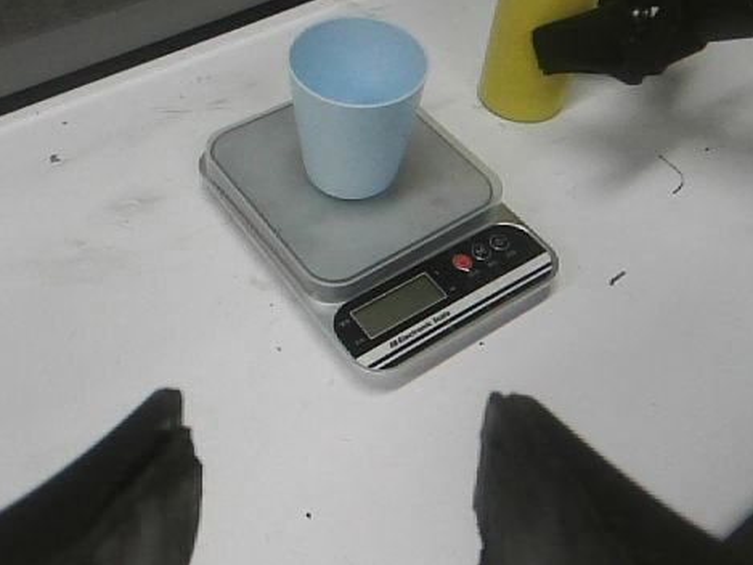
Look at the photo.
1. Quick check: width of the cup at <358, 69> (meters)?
0.065 meters
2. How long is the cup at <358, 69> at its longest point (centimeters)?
10.0 centimeters
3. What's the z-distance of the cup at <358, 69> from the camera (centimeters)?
45.5 centimeters
